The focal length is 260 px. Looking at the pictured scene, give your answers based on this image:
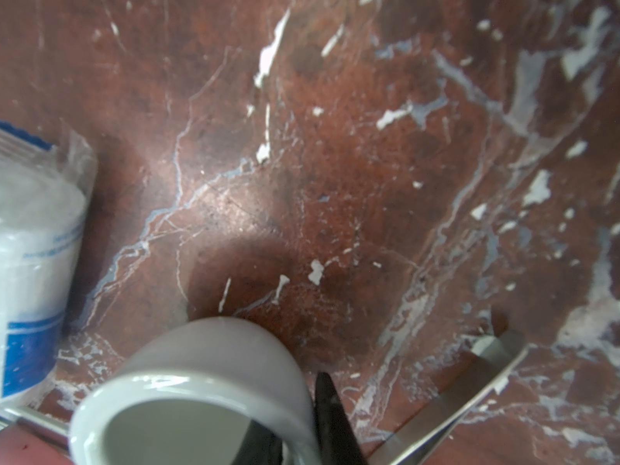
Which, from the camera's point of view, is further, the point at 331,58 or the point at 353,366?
the point at 353,366

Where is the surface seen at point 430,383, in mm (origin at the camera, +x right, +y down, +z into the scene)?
(47, 56, 106)

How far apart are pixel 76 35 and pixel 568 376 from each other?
0.19m

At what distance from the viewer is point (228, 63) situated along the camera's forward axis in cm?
6.9

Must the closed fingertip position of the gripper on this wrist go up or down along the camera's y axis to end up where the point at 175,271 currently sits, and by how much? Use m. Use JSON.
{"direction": "up", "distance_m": 0.038}

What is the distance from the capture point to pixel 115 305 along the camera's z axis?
0.331ft

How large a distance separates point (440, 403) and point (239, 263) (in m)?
0.10

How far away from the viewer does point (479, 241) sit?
0.275ft

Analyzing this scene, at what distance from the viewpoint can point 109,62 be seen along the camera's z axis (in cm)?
7.0

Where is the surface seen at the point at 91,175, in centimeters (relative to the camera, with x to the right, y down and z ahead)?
(-6.6, -1.6, 7.5)

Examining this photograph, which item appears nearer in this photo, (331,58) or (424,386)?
(331,58)

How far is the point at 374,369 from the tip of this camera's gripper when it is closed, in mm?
34

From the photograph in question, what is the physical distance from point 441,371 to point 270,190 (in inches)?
3.61

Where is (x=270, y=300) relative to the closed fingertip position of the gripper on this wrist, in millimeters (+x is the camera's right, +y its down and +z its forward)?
(-9, -27, 2)

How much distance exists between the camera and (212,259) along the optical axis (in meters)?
0.09

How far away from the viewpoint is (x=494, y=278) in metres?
0.09

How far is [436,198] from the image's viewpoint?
80mm

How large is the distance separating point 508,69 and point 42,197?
124 mm

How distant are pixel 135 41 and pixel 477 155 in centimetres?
9.7

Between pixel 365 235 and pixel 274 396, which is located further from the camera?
pixel 365 235

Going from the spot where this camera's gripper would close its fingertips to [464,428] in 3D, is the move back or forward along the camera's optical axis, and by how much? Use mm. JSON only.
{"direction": "forward", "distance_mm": 21}

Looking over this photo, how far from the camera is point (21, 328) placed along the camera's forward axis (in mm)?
77

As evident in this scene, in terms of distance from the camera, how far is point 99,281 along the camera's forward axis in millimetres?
97

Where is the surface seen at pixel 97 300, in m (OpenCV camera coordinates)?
(-0.086, 0.025, 0.101)
